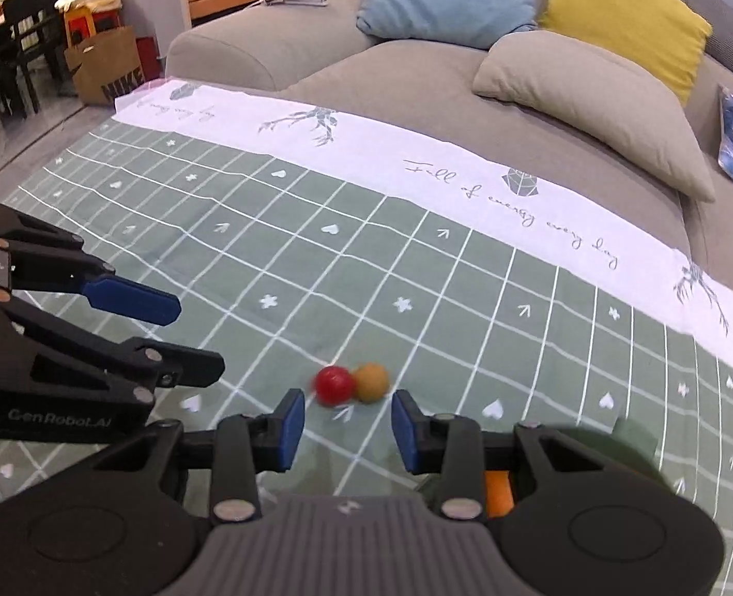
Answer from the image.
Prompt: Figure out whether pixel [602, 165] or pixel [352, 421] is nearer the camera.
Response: pixel [352, 421]

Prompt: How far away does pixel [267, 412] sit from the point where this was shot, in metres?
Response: 0.248 m

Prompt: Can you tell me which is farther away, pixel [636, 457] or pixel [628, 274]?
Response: pixel [628, 274]

